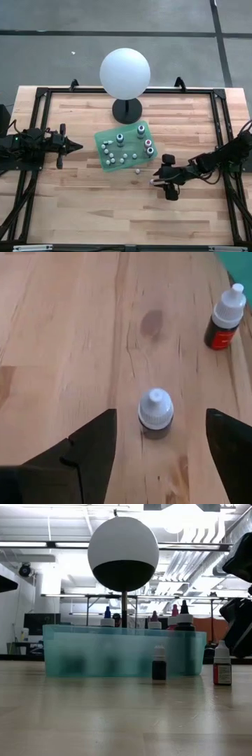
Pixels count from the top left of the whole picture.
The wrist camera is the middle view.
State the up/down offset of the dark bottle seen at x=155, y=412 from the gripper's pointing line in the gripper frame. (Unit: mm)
up 5 mm
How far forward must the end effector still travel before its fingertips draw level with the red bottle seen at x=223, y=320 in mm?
48 mm
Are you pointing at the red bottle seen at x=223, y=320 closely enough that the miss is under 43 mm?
no
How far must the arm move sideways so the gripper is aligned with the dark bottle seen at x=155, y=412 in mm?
left 5 mm
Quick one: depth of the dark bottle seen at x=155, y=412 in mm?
104 mm
